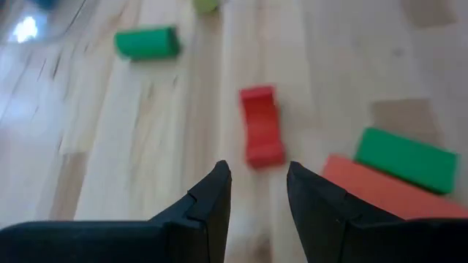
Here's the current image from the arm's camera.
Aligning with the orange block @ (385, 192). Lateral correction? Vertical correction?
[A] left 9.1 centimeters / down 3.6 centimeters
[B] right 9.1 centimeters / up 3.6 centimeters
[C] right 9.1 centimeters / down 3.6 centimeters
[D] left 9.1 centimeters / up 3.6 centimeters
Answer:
[C]
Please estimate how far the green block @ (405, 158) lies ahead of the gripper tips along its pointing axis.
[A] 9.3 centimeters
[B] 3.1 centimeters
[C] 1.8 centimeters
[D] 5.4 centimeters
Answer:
[D]
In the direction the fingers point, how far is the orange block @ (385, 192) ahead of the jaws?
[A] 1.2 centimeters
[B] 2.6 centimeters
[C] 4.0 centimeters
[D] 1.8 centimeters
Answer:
[C]
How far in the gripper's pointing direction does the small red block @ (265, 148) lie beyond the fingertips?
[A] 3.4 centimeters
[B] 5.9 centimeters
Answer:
[B]
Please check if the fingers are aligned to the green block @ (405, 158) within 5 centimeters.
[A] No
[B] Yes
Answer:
[A]
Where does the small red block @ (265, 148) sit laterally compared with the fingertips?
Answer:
Right 1.1 centimeters.
